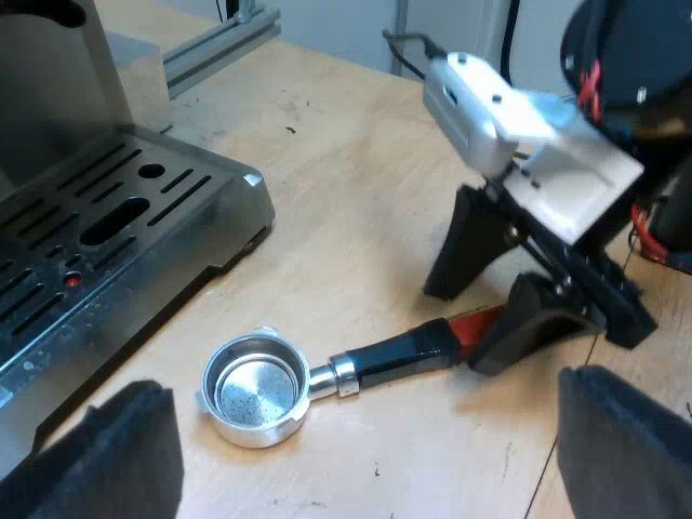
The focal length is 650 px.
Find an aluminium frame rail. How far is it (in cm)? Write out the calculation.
Position in the image: (216, 43)
Opposite edges: (210, 30), (229, 62)
Size in the image = sqrt((229 - 210)**2 + (62 - 30)**2) = 37 px
Physical size ~ 4.1 cm
Distance from the camera = focal length * physical size / size in the image = 650 * 4.1 / 37 = 72.0 cm
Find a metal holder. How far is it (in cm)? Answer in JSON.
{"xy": [255, 389], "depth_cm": 38.7}
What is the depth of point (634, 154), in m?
0.304
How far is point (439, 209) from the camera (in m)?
0.557
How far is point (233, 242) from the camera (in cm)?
47.4
